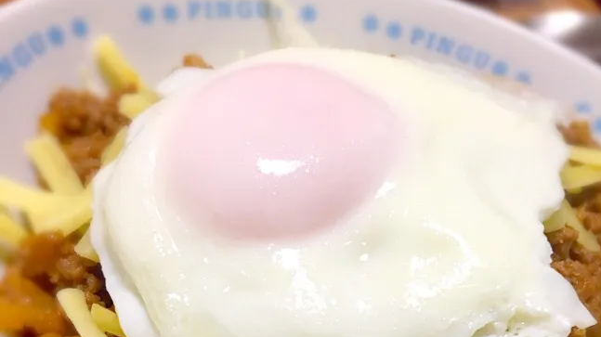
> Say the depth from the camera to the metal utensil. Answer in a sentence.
The depth at the metal utensil is 36.0 cm.
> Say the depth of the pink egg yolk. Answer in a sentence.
The depth at the pink egg yolk is 23.2 cm.
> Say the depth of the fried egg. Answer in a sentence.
The depth at the fried egg is 23.1 cm.
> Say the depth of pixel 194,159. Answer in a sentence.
The depth at pixel 194,159 is 23.2 cm.
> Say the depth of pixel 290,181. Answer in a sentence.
The depth at pixel 290,181 is 22.9 cm.
